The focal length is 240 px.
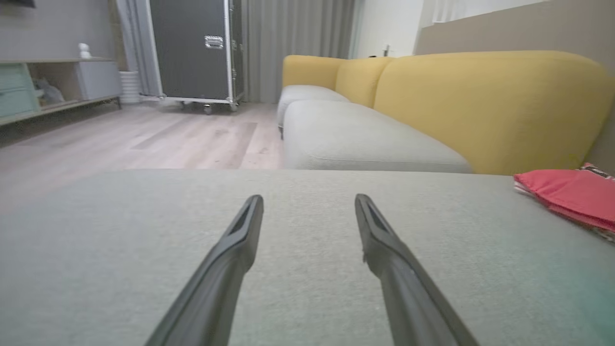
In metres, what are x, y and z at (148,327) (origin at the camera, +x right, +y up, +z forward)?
(-0.117, -0.106, 0.168)

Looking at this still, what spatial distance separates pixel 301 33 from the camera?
3.150 meters

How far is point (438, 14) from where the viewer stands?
5.078 ft

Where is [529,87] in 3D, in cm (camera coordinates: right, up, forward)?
(60.2, 26.1, 60.8)

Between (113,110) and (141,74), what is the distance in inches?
39.69

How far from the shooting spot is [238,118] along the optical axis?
238.3cm

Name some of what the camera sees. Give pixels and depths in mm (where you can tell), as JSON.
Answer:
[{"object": "dark wheeled case", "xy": [196, 48], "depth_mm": 2158}, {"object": "yellow backrest", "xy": [485, 105], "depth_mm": 729}, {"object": "garment", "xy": [572, 197]}]

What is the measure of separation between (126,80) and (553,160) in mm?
3379

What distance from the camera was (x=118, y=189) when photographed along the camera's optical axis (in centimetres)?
34.4

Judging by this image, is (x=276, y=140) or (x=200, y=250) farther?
(x=276, y=140)

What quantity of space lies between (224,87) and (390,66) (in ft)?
5.409

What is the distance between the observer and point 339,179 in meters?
0.418

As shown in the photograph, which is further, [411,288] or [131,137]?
[131,137]

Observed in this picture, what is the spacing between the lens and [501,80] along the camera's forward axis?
68.3 centimetres

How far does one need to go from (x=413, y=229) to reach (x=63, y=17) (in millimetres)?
3213

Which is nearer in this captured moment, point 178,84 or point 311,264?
point 311,264

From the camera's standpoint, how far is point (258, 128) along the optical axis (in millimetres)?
2108

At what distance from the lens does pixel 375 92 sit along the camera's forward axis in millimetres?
1636
